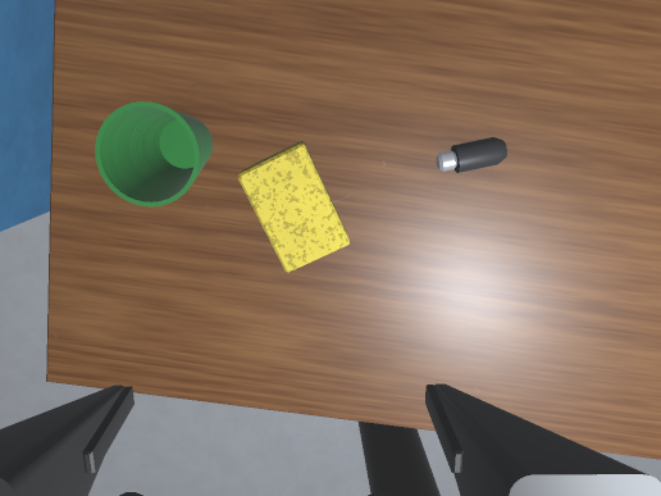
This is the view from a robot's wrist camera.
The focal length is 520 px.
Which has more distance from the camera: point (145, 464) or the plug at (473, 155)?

Point (145, 464)

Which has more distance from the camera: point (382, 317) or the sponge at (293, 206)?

Point (382, 317)

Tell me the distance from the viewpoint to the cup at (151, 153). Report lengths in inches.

15.7 in

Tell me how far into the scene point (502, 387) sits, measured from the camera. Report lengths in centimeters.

49.4 cm

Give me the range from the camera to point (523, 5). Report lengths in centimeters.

40.8 cm

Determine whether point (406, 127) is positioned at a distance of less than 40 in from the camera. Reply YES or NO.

YES

